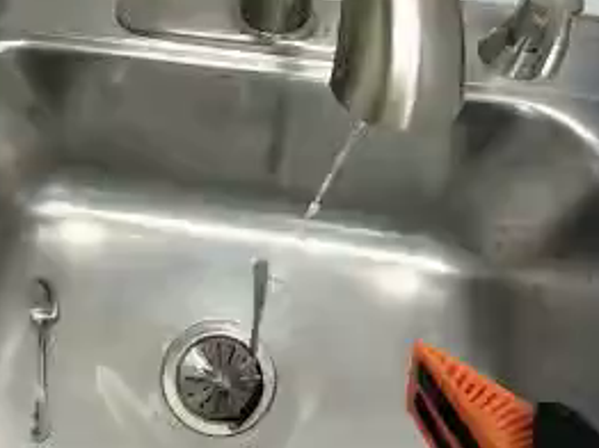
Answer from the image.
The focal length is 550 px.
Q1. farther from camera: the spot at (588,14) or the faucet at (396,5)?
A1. the spot at (588,14)

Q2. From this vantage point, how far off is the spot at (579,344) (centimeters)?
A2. about 45.7 cm

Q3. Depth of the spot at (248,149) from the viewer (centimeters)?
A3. about 52.0 cm

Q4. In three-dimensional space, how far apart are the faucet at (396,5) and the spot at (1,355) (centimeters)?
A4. about 48.0 cm

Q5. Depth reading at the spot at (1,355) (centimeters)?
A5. about 49.3 cm

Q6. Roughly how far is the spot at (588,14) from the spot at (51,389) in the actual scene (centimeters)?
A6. about 58.9 cm

